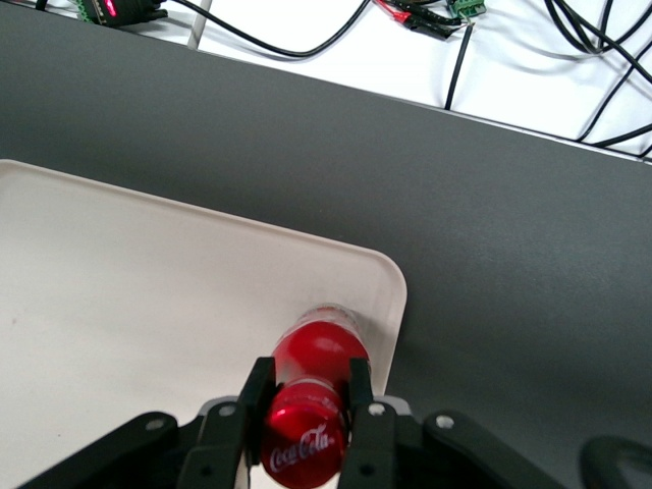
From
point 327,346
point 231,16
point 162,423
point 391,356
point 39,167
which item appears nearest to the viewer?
point 162,423

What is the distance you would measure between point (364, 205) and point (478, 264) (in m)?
0.11

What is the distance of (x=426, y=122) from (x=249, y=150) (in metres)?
0.15

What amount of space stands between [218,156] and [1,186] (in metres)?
0.19

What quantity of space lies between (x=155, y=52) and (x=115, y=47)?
0.04m

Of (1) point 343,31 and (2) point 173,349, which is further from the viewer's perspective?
(1) point 343,31

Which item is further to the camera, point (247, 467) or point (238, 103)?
point (238, 103)

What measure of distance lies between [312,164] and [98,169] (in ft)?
0.60

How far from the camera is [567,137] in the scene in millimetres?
343

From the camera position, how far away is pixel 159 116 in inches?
13.35

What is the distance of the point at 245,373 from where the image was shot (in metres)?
0.31

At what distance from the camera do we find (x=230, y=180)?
332mm

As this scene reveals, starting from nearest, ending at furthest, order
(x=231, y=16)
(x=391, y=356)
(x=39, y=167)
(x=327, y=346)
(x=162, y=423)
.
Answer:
(x=162, y=423), (x=327, y=346), (x=391, y=356), (x=39, y=167), (x=231, y=16)

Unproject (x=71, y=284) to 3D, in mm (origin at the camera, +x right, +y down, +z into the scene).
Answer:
(-216, 33, 324)

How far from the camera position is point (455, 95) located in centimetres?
34.8

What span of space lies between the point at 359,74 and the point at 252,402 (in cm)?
31.3

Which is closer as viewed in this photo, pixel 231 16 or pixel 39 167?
pixel 39 167

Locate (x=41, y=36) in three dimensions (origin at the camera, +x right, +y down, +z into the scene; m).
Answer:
(-0.259, -0.187, 0.349)

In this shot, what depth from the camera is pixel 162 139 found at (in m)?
0.34

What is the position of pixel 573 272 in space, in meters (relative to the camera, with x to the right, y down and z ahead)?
(0.199, 0.023, 0.321)

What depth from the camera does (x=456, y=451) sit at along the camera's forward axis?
0.09 metres

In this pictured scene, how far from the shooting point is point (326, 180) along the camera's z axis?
331 millimetres

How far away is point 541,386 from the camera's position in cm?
31.1
